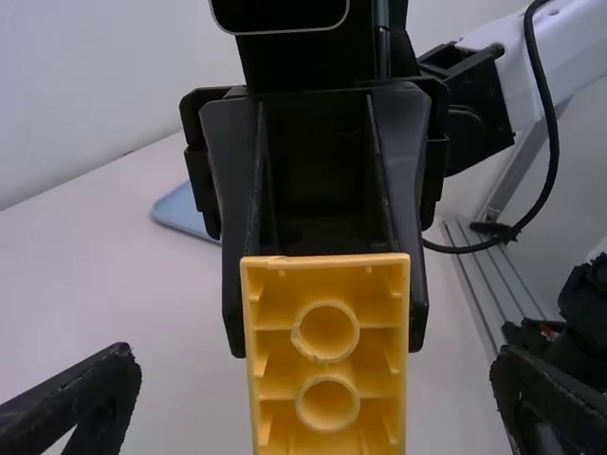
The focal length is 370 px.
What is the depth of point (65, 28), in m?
0.504
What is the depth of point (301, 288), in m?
0.071
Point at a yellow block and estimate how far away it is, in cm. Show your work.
Pixel: (327, 317)
Edges: (247, 354), (407, 354)
Size in pixels = 407 - 247 = 160 px
Physical size: about 3.1 cm
Depth = focal length * physical size / size in pixels = 370 * 3.1 / 160 = 7.2 cm
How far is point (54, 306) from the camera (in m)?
0.368
